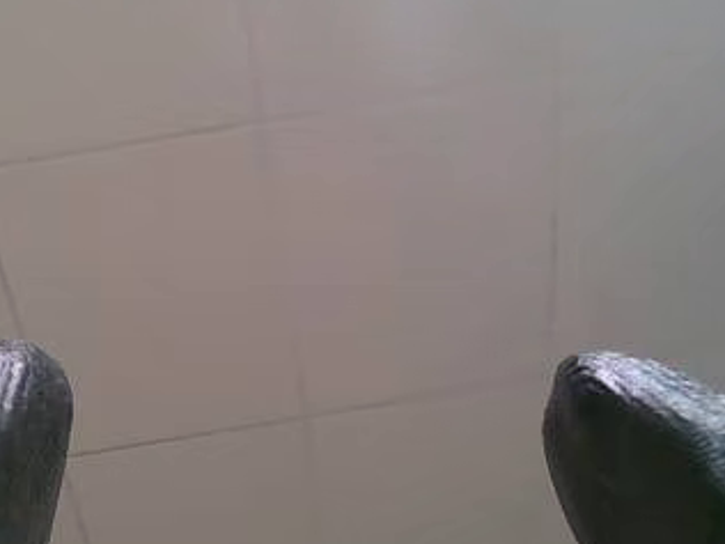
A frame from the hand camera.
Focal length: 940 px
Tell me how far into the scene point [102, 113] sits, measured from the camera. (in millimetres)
590 millimetres
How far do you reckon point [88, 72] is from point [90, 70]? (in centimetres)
0.2 centimetres
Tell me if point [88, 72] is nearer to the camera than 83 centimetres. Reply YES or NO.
YES
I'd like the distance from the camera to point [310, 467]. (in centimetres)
78.1 centimetres
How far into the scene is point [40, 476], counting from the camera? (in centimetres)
8.7 centimetres
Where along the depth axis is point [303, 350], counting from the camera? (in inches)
28.3 inches
